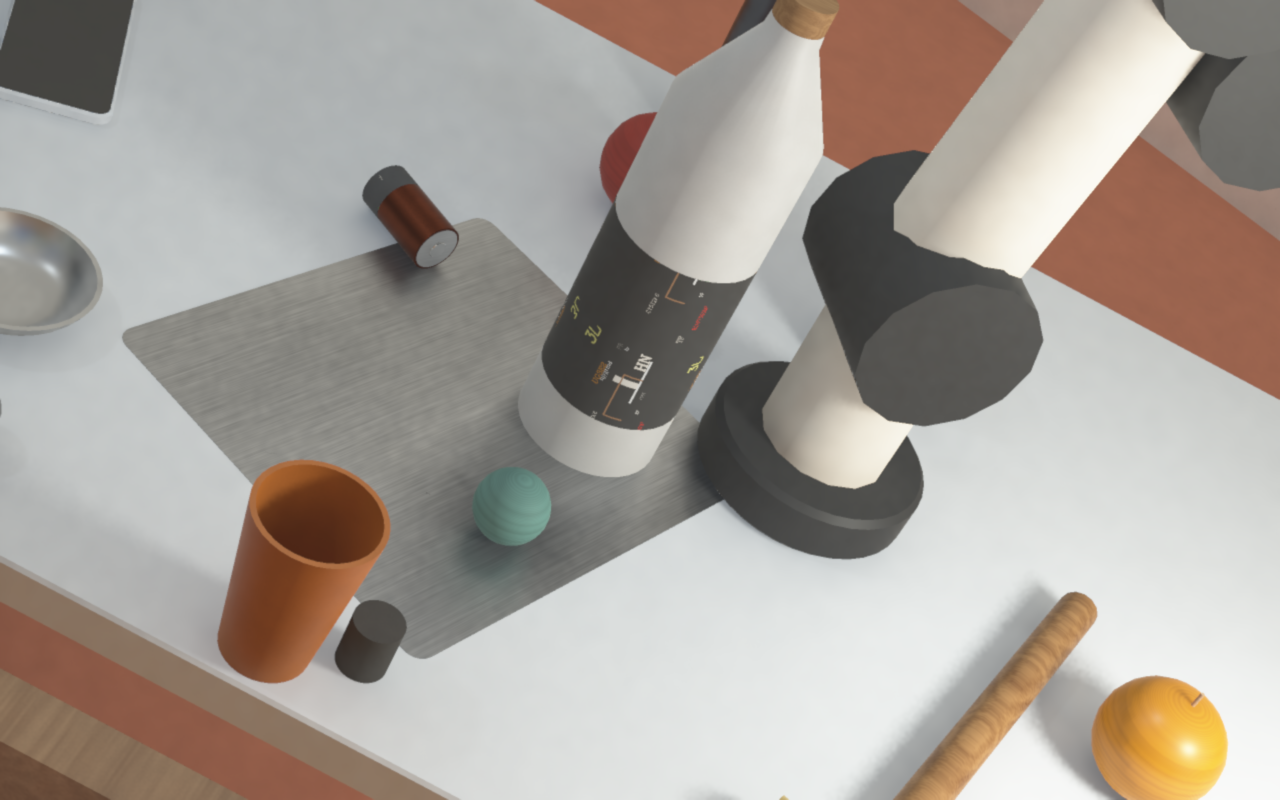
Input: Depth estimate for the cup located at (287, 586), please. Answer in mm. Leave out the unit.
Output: 901
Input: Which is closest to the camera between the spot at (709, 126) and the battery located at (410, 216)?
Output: spot at (709, 126)
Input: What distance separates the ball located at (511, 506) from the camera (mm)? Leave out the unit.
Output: 1058
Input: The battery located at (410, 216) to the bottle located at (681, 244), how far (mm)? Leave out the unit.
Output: 237
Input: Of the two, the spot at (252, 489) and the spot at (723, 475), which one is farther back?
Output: spot at (723, 475)
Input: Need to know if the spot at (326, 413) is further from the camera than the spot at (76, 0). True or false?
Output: false
